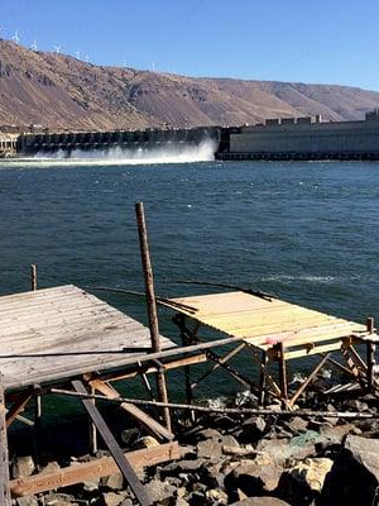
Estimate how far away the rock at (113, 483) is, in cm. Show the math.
Endpoints: (99, 482), (124, 482)
Actual size ~ 41.0 cm
Apparent size = 124 - 99 = 25 px
Focal length ~ 650 px
Distance = focal length * actual size / apparent size = 650 * 41.0 / 25 = 1066.0 cm
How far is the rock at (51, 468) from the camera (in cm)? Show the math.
Endpoints: (39, 471), (61, 467)
Actual size ~ 40.3 cm
Apparent size = sqrt((61 - 39)**2 + (471 - 467)**2) = 22 px
Distance = focal length * actual size / apparent size = 650 * 40.3 / 22 = 1190.7 cm
